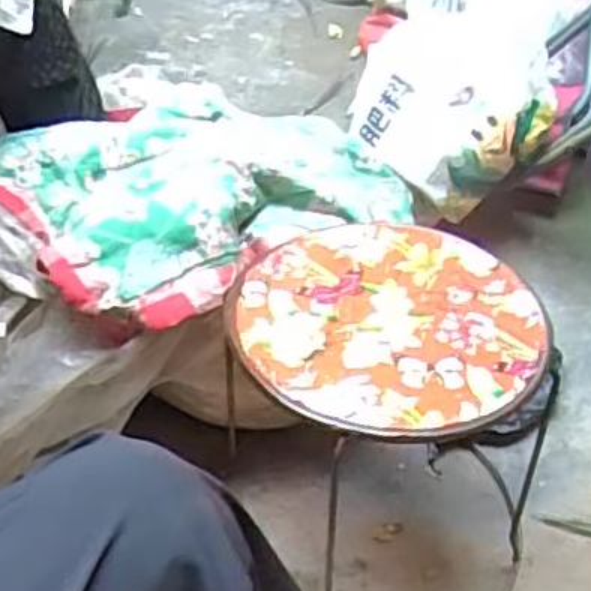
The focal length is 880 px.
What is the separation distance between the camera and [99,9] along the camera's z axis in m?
1.80

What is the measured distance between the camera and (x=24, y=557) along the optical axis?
34.1 centimetres

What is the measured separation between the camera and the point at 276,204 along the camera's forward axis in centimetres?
92.4

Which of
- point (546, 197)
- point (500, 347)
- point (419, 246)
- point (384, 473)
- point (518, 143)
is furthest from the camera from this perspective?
point (546, 197)

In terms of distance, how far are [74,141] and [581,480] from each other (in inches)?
28.19

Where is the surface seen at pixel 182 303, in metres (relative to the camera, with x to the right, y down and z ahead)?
(-0.104, 0.008, 0.809)

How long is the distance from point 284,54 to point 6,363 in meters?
1.00

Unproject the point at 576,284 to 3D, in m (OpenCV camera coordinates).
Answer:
(0.405, -0.016, 1.252)

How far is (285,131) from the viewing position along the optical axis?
1.05 metres

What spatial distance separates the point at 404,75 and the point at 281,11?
2.110 feet

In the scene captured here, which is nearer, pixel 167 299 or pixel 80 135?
pixel 167 299

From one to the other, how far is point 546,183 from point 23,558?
110.6cm

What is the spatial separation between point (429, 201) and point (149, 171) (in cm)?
44.6

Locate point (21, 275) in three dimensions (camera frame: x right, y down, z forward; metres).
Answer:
(-0.276, -0.020, 0.891)

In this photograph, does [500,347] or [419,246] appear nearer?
[500,347]

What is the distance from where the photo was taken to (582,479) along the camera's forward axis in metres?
1.02

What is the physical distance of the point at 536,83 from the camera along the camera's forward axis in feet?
3.84

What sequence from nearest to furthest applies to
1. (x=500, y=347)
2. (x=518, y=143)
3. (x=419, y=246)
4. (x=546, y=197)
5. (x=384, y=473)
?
(x=500, y=347), (x=419, y=246), (x=384, y=473), (x=518, y=143), (x=546, y=197)

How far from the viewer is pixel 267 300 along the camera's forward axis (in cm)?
79.4

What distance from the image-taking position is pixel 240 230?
2.980 ft

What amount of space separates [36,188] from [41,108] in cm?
22.6

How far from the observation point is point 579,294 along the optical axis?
123.5cm

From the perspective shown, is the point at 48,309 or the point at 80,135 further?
the point at 80,135
